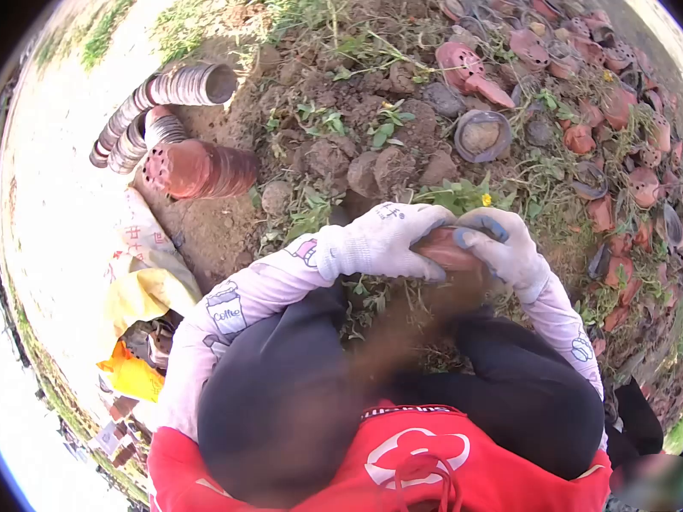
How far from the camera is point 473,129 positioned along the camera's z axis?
0.368 metres

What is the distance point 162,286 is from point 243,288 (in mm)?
378

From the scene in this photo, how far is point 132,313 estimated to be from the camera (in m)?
0.426

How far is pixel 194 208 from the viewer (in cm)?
58.0

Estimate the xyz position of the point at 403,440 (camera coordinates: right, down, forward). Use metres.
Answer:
(0.047, 0.145, 0.165)

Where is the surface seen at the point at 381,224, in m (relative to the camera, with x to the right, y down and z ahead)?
(0.040, -0.032, 0.261)

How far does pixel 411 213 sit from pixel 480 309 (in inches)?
11.62

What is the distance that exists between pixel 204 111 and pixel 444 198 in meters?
0.600

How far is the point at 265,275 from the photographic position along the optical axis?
26.6 centimetres

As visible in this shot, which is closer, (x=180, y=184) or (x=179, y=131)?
(x=180, y=184)

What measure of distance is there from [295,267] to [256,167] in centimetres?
34.8

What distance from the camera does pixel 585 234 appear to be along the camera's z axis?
0.440 metres

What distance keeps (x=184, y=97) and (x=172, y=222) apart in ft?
1.081

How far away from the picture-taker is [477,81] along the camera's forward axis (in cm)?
34.1

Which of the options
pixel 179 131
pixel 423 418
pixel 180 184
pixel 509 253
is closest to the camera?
pixel 423 418

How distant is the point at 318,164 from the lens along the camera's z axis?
1.326 feet

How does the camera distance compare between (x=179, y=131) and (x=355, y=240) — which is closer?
(x=355, y=240)

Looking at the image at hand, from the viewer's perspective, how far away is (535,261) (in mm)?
232

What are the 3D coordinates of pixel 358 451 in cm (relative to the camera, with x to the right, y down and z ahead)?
(1.1, 15.6, 16.7)

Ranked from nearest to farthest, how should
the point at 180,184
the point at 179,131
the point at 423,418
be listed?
1. the point at 423,418
2. the point at 180,184
3. the point at 179,131

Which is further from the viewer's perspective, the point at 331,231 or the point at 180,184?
the point at 180,184

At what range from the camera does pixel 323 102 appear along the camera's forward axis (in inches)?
14.88

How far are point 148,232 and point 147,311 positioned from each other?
0.242 metres
